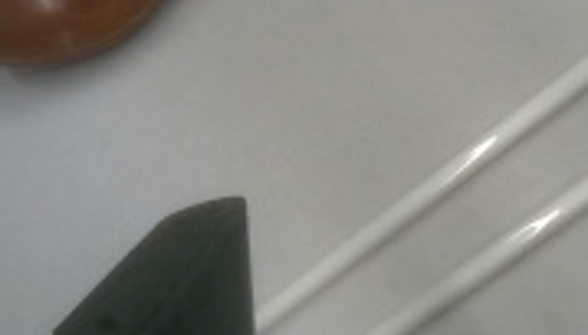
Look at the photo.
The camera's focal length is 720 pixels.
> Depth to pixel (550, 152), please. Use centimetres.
18.0 cm.
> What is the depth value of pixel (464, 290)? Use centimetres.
17.1 cm.
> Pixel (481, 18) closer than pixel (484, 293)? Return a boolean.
False
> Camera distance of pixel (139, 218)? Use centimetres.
19.2 cm.
